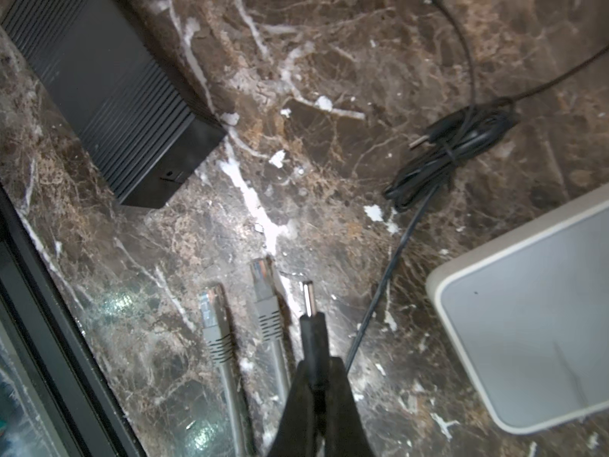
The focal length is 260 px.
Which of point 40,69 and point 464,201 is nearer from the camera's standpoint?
point 464,201

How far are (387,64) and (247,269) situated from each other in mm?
134

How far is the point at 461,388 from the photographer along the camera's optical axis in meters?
0.129

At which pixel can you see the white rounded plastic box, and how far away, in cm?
(573, 301), 9.6 cm

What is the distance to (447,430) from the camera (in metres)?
0.132

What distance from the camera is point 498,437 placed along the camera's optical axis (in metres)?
0.125

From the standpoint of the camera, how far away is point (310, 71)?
144mm

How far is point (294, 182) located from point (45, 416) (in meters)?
0.249

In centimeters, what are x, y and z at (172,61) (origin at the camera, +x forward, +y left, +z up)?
(16.5, 8.2, 9.8)

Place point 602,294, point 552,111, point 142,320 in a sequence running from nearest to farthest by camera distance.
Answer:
point 602,294, point 552,111, point 142,320

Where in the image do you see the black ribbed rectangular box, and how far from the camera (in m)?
(114, 90), 0.149 m

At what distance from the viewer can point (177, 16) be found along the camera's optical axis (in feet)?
0.545

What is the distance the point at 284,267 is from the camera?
0.503 feet

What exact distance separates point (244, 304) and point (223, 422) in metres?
0.074

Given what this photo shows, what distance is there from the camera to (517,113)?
0.118 meters

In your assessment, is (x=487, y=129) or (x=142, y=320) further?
(x=142, y=320)

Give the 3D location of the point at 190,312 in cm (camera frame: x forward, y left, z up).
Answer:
(17.2, 7.4, -5.2)

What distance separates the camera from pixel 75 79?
0.513 feet

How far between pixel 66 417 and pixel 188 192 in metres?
0.187

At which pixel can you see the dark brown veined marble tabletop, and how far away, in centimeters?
(350, 79), 13.9 centimeters
